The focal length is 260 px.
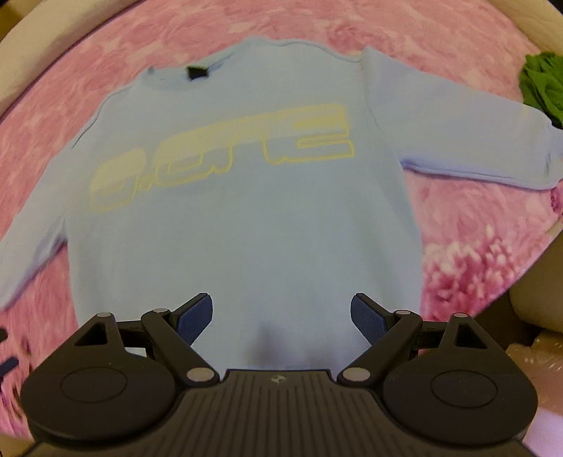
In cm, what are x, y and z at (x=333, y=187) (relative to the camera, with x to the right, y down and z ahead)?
(5.6, -5.1, 25.9)

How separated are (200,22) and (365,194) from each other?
0.410m

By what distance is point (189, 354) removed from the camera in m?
0.065

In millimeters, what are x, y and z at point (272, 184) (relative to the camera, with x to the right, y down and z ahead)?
(-6, -55, 266)

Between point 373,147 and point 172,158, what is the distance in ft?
0.760

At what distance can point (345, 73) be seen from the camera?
28.6cm

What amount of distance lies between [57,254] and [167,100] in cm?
27.6

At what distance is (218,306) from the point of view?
0.249 metres

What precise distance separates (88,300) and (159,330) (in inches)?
10.82

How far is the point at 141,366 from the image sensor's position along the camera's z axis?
0.178 ft

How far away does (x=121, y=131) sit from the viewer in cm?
30.1

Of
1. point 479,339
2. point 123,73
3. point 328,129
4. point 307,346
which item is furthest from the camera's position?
point 123,73

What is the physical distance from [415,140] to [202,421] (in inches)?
12.65

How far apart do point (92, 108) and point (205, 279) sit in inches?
14.27

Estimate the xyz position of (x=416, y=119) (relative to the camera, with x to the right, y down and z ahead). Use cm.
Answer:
(17.3, -14.7, 26.8)

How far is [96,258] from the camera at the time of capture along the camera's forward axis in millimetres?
269

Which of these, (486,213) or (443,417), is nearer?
(443,417)

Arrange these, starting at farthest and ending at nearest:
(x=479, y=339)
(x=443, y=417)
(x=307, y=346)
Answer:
(x=307, y=346), (x=479, y=339), (x=443, y=417)

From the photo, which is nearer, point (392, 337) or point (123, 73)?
point (392, 337)

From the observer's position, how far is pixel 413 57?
0.936 feet

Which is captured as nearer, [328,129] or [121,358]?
[121,358]

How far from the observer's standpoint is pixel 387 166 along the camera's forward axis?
25.7 cm

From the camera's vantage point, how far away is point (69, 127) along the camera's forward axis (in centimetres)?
31.7
